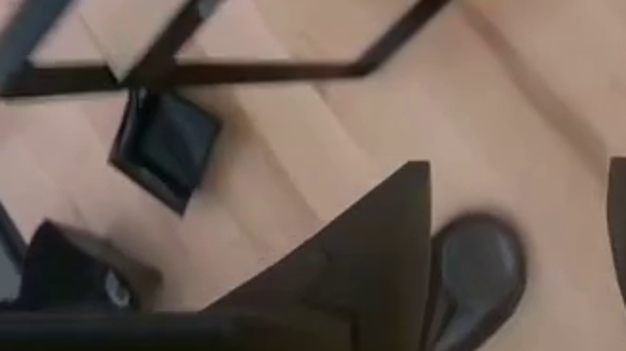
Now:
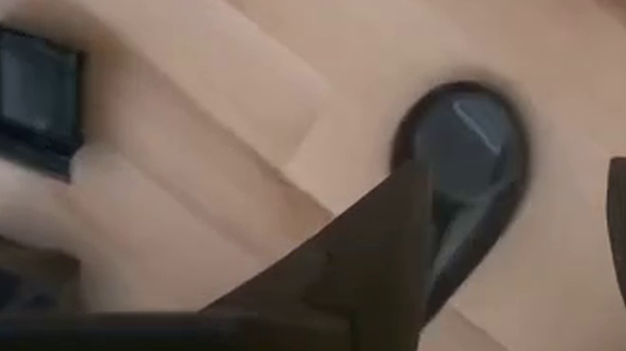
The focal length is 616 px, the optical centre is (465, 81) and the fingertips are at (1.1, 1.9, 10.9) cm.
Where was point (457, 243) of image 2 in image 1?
[454, 338]
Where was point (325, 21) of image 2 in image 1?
[398, 144]
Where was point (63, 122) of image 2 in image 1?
[191, 171]
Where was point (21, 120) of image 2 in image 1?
[162, 162]
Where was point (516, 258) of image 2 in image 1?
out of view
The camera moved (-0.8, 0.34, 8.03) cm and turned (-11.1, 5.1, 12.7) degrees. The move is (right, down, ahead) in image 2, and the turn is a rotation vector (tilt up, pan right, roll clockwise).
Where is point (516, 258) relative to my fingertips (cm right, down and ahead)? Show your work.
Same point in image 1: out of view, so can't triangulate
Depth ≈ 23.2 cm
Right of the camera = (x − centre x) × depth / focal length = (516 − 465) × 23.2 / 616 = 1.9 cm
Down from the camera = (y − centre y) × depth / focal length = (258 − 81) × 23.2 / 616 = 6.7 cm
Offset = (right, down, depth) − fingertips = (1.9, 6.7, 23.2) − (1.1, 1.9, 10.9) = (0.8, 4.8, 12.3) cm
Is that point where the fingertips would close? no
